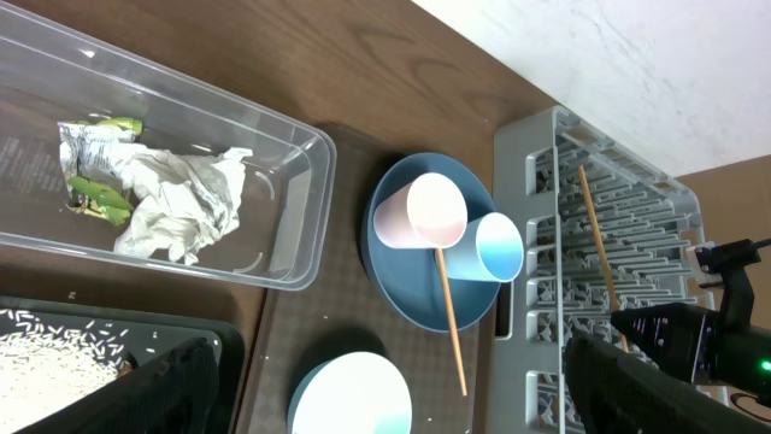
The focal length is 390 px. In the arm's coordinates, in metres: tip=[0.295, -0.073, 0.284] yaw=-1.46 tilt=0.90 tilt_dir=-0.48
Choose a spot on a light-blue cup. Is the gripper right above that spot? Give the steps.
Light-blue cup: pixel (477, 252)
Where the gripper would land: (186, 326)
Offset right in the image ≈ 0.250 m
Offset up in the image ≈ 0.077 m
Image right, in the arm's axes = (cos(yaw), sin(yaw)) = (cos(-1.46), sin(-1.46)) = (0.111, -0.994)
Image up, in the arm's axes = (-sin(yaw), cos(yaw)) = (0.994, 0.111)
Move = offset right × image right + offset up × image up = 0.250 × (0.111, -0.994) + 0.077 × (0.994, 0.111) = (0.104, -0.240) m
Target = tip + move = (0.295, -0.073) + (0.104, -0.240) = (0.399, -0.313) m
Length of the move = √(0.104² + (-0.240)²) = 0.262 m
Lined up (within 0.02 m)? 0.262 ≥ 0.02, so no
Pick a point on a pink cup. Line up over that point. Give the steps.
Pink cup: pixel (422, 216)
Where the gripper would land: (186, 326)
Offset right in the image ≈ 0.185 m
Offset up in the image ≈ 0.107 m
Image right, in the arm's axes = (cos(yaw), sin(yaw)) = (cos(-1.46), sin(-1.46)) = (0.111, -0.994)
Image up, in the arm's axes = (-sin(yaw), cos(yaw)) = (0.994, 0.111)
Move = offset right × image right + offset up × image up = 0.185 × (0.111, -0.994) + 0.107 × (0.994, 0.111) = (0.127, -0.172) m
Target = tip + move = (0.295, -0.073) + (0.127, -0.172) = (0.422, -0.245) m
Length of the move = √(0.127² + (-0.172)²) = 0.214 m
Lined up before moving (within 0.02 m)? 0.214 ≥ 0.02, so no
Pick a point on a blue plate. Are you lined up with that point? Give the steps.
Blue plate: pixel (402, 271)
Where the gripper would land: (186, 326)
Offset right in the image ≈ 0.221 m
Offset up in the image ≈ 0.063 m
Image right, in the arm's axes = (cos(yaw), sin(yaw)) = (cos(-1.46), sin(-1.46)) = (0.111, -0.994)
Image up, in the arm's axes = (-sin(yaw), cos(yaw)) = (0.994, 0.111)
Move = offset right × image right + offset up × image up = 0.221 × (0.111, -0.994) + 0.063 × (0.994, 0.111) = (0.087, -0.213) m
Target = tip + move = (0.295, -0.073) + (0.087, -0.213) = (0.382, -0.286) m
Length of the move = √(0.087² + (-0.213)²) = 0.230 m
Lined up (within 0.02 m)? 0.230 ≥ 0.02, so no
